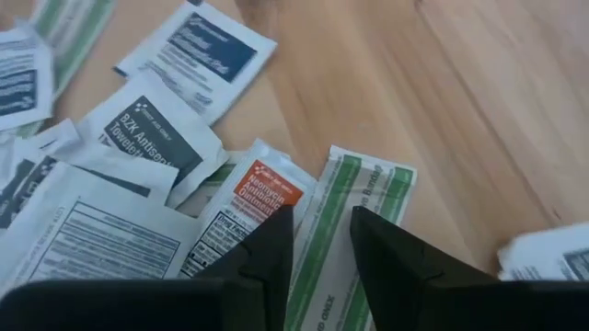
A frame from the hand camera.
How much is the distance from the spot at x=332, y=30 to the spot at x=555, y=116, in centimeters? Answer in JSON. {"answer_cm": 9.6}
Work out how far the spot at x=332, y=30 is from the camera's viewpoint. I need it in centimeters. Answer in JSON. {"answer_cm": 12.8}
Estimate the distance from the camera to the spot at x=422, y=139. I need it in centimeters. Answer in JSON. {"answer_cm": 11.6}
